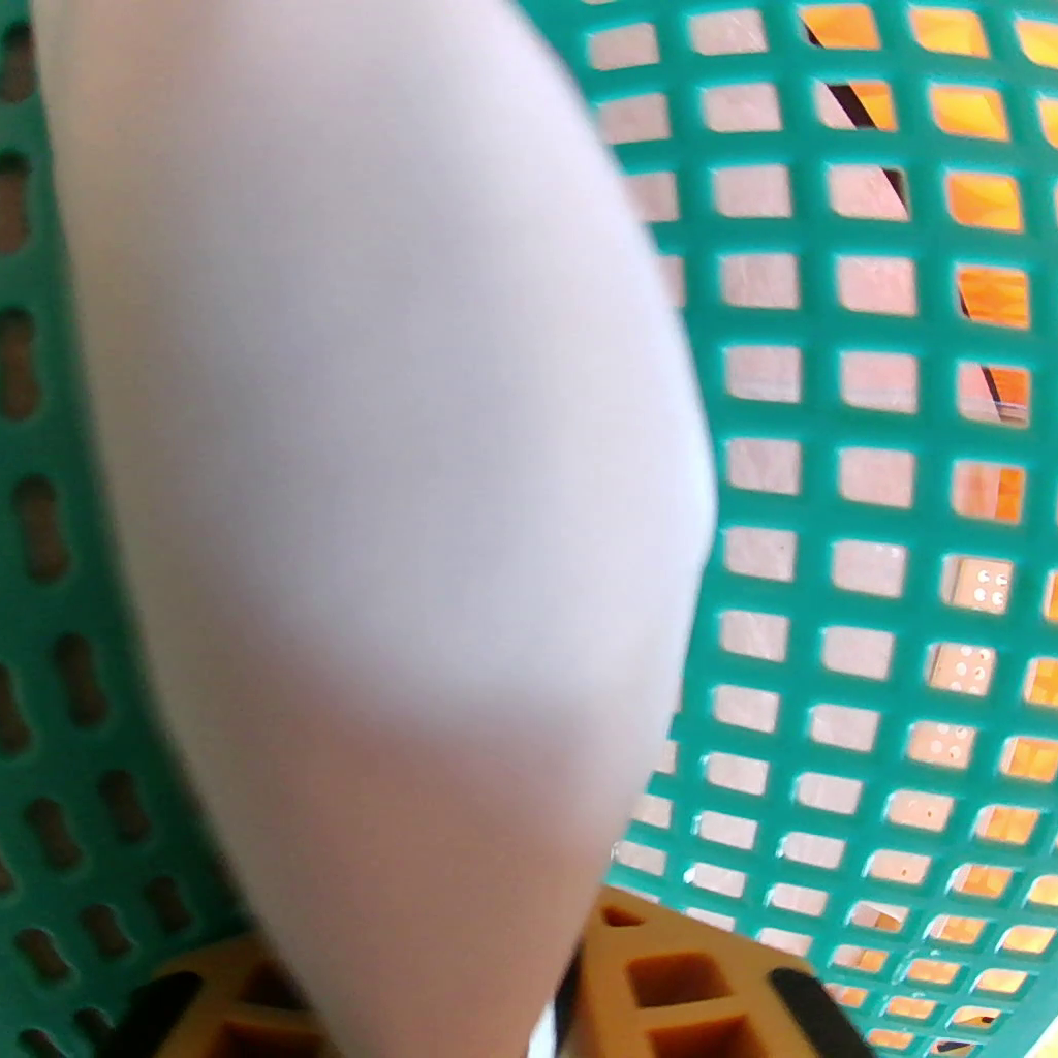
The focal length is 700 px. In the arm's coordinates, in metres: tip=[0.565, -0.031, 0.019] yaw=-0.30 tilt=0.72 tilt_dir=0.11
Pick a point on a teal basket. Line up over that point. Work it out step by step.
Teal basket: at (877, 196)
Going straight down, the gripper lands at: (409, 859)
Offset right in the image ≈ 0.215 m
Offset up in the image ≈ 0.158 m
Image right, in the arm's axes = (cos(yaw), sin(yaw)) = (cos(-0.30), sin(-0.30)) = (0.955, -0.296)
Image up, in the arm's axes = (-sin(yaw), cos(yaw)) = (0.296, 0.955)
Move = offset right × image right + offset up × image up = 0.215 × (0.955, -0.296) + 0.158 × (0.296, 0.955) = (0.252, 0.087) m
Goal = tip + move = (0.565, -0.031) + (0.252, 0.087) = (0.817, 0.056) m
Distance to move = √(0.252² + 0.087²) = 0.267 m
Lined up before moving (within 0.02 m)? 0.267 ≥ 0.02, so no
